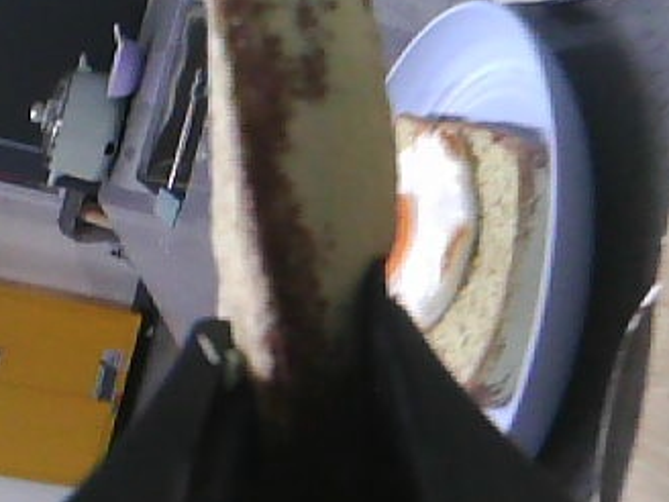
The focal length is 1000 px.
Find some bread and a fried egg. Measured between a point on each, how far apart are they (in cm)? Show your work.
Bread: at (480, 339), depth ≈ 34.4 cm
Fried egg: at (435, 168), depth ≈ 39.2 cm
Gap in the image plane ≈ 5.6 cm
Depth gap = 39.2 - 34.4 = 4.8 cm
Distance = sqrt(gap in the image plane^2 + depth gap^2) = sqrt(5.6^2 + 4.8^2) = 7.4 cm
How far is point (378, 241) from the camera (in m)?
0.105
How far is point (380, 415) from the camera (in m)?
0.093
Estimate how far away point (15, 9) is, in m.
2.252
